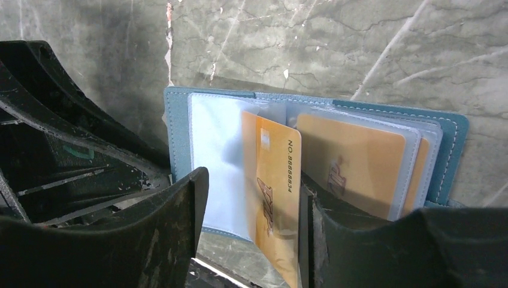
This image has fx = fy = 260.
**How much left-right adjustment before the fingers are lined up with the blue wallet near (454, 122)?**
Just about 0.092 metres to the right.

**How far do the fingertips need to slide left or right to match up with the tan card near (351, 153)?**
Best guess: 0.050 metres to the right.

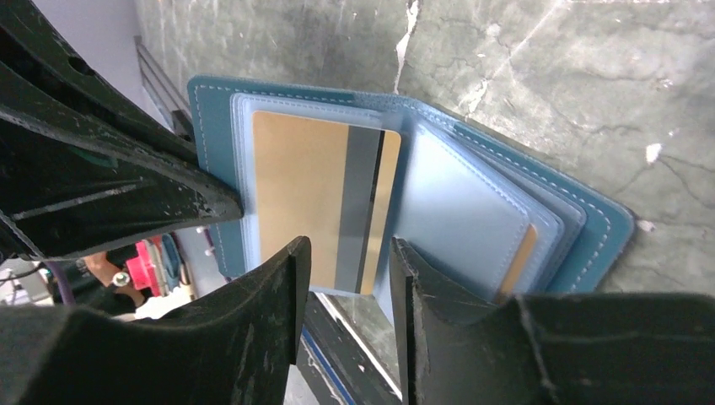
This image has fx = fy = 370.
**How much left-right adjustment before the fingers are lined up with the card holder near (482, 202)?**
Just about 0.041 metres to the right.

